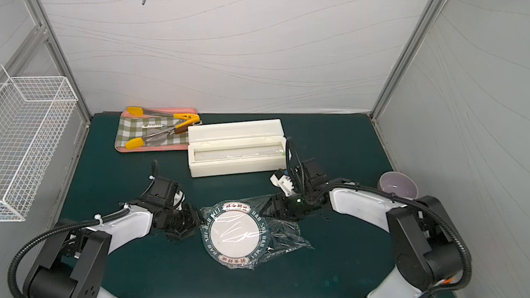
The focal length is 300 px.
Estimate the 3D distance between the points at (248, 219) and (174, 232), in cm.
24.8
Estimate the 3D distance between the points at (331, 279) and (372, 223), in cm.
33.9
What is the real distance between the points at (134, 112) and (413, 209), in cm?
100.6
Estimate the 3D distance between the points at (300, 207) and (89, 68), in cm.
84.7
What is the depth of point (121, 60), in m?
1.04
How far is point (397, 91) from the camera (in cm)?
114.4
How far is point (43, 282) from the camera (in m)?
0.45
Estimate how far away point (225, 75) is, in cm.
113.8
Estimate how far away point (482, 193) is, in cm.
77.5
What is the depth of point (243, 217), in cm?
93.4
